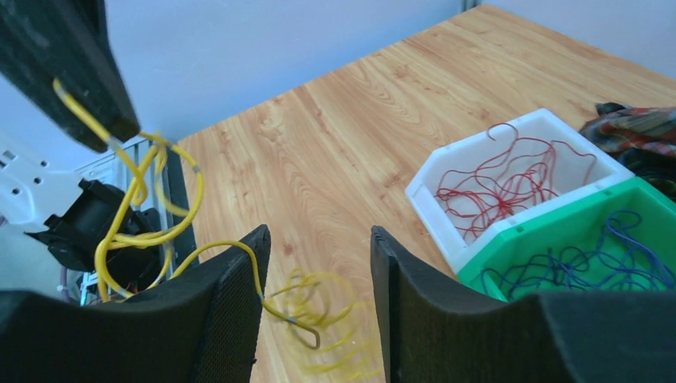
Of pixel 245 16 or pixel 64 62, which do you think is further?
pixel 245 16

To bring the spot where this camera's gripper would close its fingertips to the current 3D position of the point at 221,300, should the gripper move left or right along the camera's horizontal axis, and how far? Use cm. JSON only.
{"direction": "left", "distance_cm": 2.1}

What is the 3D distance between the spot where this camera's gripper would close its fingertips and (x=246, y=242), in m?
0.039

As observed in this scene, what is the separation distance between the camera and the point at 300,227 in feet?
1.502

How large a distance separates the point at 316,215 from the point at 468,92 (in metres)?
0.325

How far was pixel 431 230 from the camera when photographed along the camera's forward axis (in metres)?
0.375

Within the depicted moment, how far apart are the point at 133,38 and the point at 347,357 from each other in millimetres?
585

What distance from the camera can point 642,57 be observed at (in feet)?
1.657

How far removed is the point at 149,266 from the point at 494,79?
1.954 feet

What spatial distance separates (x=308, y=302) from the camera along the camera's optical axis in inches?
15.25

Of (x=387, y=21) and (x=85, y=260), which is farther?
(x=387, y=21)

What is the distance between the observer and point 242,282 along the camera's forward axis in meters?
0.100

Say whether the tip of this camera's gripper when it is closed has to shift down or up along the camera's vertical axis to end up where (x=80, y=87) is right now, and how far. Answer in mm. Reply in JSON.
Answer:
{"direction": "up", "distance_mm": 42}

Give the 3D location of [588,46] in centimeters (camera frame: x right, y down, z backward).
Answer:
(42.4, -23.8, -56.6)

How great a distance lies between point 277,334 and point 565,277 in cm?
30.3

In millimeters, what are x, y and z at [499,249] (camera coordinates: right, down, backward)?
(147, 54, -305)

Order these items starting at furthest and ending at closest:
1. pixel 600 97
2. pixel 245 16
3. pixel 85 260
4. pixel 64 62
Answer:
1. pixel 245 16
2. pixel 600 97
3. pixel 85 260
4. pixel 64 62

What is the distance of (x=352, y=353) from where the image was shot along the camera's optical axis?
0.342 metres

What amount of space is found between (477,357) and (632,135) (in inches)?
16.44

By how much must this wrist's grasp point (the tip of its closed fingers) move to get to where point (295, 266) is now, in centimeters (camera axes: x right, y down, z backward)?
(-4.3, 7.5, -27.3)

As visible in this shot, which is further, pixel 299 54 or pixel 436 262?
pixel 299 54

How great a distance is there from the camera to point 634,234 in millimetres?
323

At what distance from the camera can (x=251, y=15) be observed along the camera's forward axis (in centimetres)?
60.6

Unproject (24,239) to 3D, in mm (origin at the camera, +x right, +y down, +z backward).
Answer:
(-516, 84, -564)

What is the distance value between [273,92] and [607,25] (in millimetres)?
585

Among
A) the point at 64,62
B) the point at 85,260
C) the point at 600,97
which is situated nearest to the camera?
the point at 64,62

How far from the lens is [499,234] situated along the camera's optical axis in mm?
306
